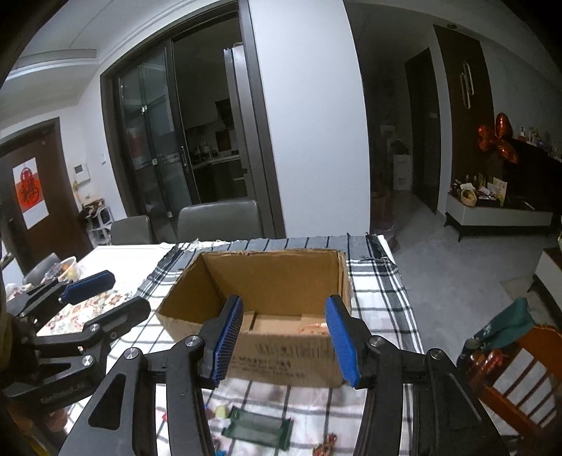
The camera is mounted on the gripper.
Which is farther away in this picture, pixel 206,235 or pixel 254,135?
pixel 254,135
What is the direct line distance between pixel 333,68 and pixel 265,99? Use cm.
45.3
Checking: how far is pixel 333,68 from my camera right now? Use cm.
93.3
